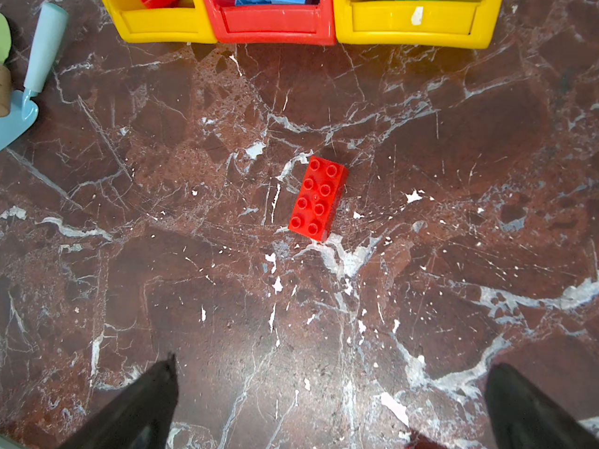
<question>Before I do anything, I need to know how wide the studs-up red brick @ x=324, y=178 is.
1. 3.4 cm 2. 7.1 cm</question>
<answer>1.</answer>
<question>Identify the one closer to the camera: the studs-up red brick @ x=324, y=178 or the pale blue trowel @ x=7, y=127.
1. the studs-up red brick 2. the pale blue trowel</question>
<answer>1.</answer>
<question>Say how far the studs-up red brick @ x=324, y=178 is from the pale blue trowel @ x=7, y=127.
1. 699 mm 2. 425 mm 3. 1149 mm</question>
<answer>2.</answer>
